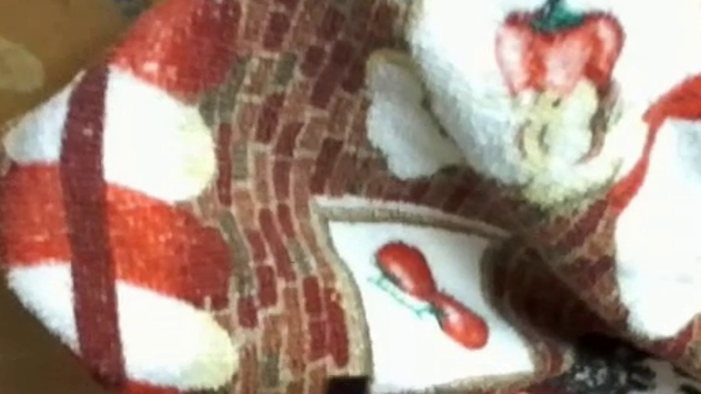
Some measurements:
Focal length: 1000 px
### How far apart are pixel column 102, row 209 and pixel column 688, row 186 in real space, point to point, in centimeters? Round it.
13

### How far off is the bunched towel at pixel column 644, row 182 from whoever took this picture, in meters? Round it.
0.23

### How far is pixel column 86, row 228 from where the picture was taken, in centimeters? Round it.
22

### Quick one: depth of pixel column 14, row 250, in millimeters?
222

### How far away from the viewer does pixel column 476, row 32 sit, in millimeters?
210

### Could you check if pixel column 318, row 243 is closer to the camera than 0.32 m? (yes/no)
yes

